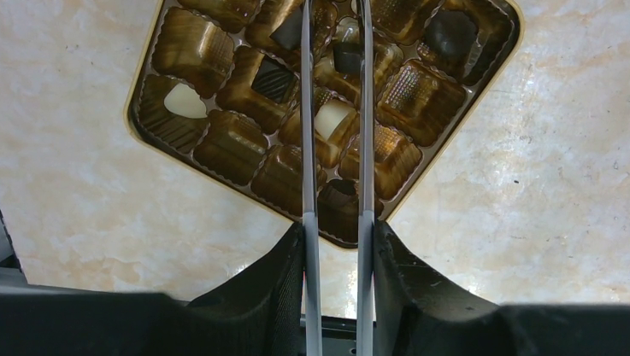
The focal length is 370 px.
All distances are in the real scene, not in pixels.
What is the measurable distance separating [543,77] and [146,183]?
32.0 cm

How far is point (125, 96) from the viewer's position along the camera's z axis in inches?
11.62

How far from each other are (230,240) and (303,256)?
228mm

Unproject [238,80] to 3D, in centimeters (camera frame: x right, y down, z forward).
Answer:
(-4.7, -6.1, 23.5)

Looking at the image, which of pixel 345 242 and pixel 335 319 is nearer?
pixel 345 242

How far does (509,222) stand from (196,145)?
9.78 inches

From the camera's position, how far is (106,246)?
358 millimetres

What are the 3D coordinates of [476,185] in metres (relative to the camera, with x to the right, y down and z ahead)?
(0.128, 0.006, 0.283)

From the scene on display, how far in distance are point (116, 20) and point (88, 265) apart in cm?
23.4

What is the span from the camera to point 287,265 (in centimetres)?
9.8

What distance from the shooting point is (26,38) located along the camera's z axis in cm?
28.7

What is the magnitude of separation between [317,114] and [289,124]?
0.067ft

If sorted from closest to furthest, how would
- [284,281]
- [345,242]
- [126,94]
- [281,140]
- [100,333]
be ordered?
1. [100,333]
2. [284,281]
3. [281,140]
4. [345,242]
5. [126,94]

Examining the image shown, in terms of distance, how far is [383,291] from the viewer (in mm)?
106

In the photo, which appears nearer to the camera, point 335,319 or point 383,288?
point 383,288

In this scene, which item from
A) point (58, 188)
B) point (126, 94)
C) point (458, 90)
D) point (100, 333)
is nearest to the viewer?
point (100, 333)

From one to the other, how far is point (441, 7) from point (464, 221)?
16.9 centimetres

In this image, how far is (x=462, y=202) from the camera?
11.43 inches

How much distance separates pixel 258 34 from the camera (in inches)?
8.44

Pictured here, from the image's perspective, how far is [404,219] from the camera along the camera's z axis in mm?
303

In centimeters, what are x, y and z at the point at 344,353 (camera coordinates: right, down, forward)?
(2.9, 17.4, 36.3)

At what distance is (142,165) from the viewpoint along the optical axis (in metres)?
0.32

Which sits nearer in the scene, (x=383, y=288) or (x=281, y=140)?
(x=383, y=288)
